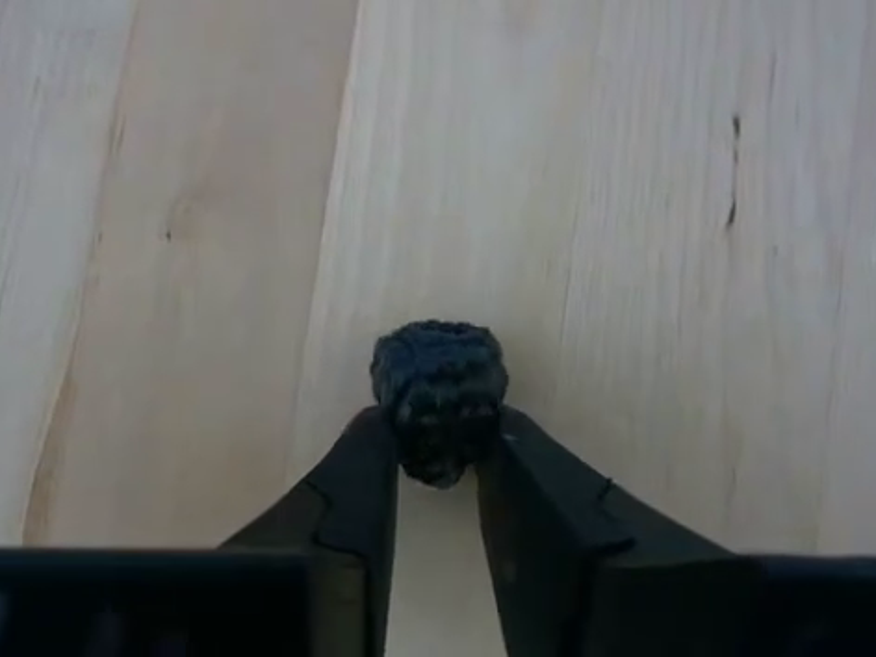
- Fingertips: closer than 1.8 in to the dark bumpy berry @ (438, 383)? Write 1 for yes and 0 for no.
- 1
